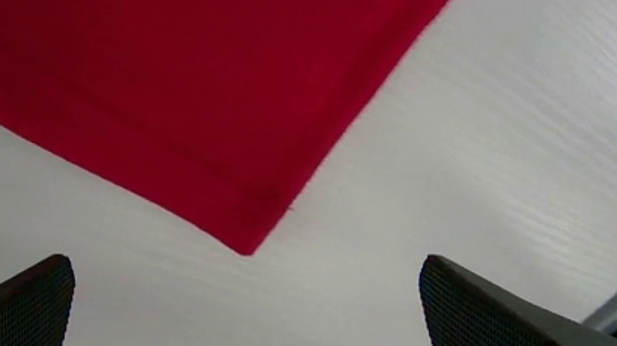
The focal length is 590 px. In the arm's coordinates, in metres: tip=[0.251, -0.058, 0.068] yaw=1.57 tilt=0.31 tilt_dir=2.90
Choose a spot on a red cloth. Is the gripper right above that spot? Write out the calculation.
Red cloth: pixel (178, 9)
Where the gripper would land: (234, 162)
Gap right in the picture ≈ -0.015 m
Gap up in the picture ≈ 0.050 m
Picture right, in the arm's axes = (cos(yaw), sin(yaw)) = (cos(1.57), sin(1.57)) = (0.001, 1.000)
Picture up, in the arm's axes = (-sin(yaw), cos(yaw)) = (-1.000, 0.001)
Move = gap right × picture right + gap up × picture up = -0.015 × (0.001, 1.000) + 0.050 × (-1.000, 0.001) = (-0.050, -0.015) m
New position = tip + move = (0.251, -0.058) + (-0.050, -0.015) = (0.201, -0.073) m
Distance to move = √((-0.050)² + (-0.015)²) = 0.052 m
Lined up (within 0.02 m)? 0.052 ≥ 0.02, so no
